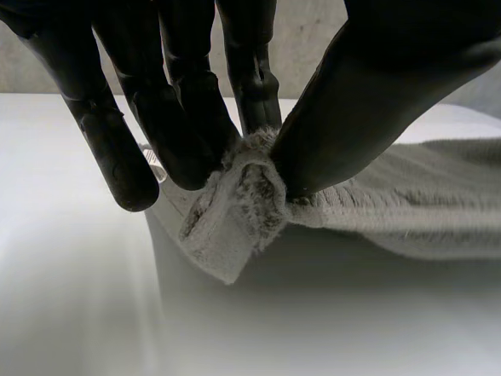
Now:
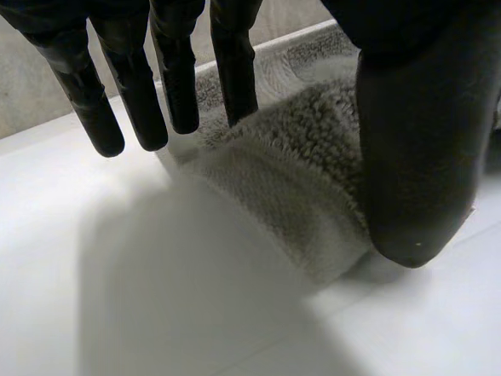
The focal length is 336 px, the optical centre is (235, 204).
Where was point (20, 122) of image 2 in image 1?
[19, 85]
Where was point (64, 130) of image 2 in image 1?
[58, 113]
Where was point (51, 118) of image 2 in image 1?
[47, 92]
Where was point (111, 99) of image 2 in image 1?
hidden
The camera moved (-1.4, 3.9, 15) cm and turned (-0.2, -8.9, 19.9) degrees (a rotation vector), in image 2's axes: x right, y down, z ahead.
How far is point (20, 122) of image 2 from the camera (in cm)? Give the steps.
In image 1: (19, 85)
Lens distortion: small
Without the rotation = (19, 85) rotated by (0.2, 8.9, -19.9) degrees = (61, 159)
Parallax in x = 61 − 20 = 41 px
Pixels from centre = 61 − 235 = -174 px
Depth = (focal length × move right − pixels from centre × move ahead) ÷ parallax = (336 × (-1.4) − (-174) × 15) ÷ 41 = (-470.4 − (-2610)) ÷ 41 = 2139.6 ÷ 41 = 52.2 cm
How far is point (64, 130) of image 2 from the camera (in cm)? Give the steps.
In image 1: (58, 113)
Lens distortion: small
Without the rotation = (58, 113) rotated by (0.2, 8.9, -19.9) degrees = (101, 171)
Parallax in y = 171 − 130 = 41 px
Pixels from centre = 171 − 204 = -33 px
Depth = (focal length × move down − pixels from centre × move ahead) ÷ parallax = (336 × 3.9 − (-33) × 15) ÷ 41 = (1310.4 − (-495)) ÷ 41 = 1805.4 ÷ 41 = 44.0 cm
